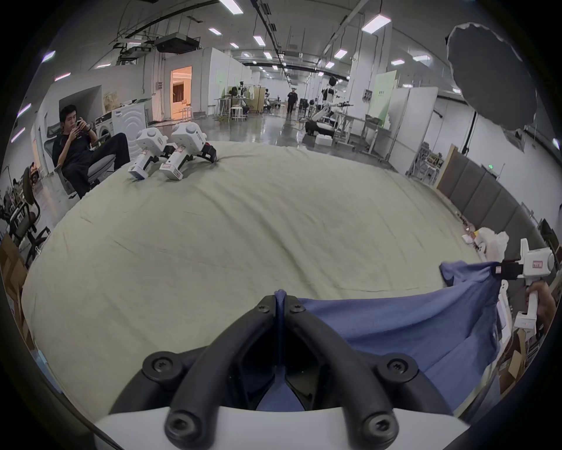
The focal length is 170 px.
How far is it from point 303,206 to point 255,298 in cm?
27.3

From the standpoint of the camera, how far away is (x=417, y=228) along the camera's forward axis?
444 mm

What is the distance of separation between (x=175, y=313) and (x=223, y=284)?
9.1 cm

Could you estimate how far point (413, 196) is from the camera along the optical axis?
645mm

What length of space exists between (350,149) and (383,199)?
10.702ft

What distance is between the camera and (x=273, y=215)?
0.388 m

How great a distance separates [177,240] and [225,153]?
0.523m

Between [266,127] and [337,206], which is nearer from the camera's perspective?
[337,206]

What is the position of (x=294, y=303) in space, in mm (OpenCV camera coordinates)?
(8, 47, 93)

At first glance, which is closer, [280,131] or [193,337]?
[193,337]

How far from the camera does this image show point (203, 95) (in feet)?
14.186

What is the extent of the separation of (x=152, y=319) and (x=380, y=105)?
4404 mm

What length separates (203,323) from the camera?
19.0cm

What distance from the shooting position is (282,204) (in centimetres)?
42.5

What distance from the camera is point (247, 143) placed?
80.7 centimetres

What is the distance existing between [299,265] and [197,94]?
275.40 inches

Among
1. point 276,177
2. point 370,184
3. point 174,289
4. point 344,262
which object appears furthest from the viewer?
point 370,184

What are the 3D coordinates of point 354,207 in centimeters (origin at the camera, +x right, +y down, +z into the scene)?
(22.0, -5.3, 46.7)

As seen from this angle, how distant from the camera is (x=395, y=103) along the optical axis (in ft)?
7.684

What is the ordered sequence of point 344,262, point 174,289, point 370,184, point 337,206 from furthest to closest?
1. point 370,184
2. point 337,206
3. point 344,262
4. point 174,289

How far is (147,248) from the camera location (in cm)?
26.0

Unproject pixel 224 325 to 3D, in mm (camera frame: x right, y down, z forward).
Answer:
(-78, 138, 195)

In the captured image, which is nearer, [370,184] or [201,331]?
[201,331]
